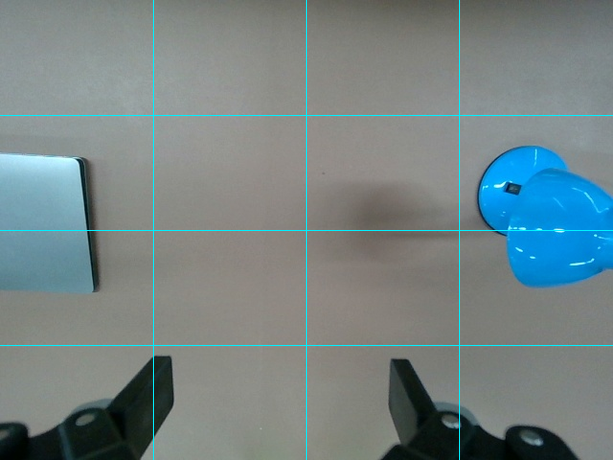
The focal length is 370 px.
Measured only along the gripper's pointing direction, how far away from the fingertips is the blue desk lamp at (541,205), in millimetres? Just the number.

183

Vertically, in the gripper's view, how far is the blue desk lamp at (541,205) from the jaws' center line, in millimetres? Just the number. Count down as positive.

-63

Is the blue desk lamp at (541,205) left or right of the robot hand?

right

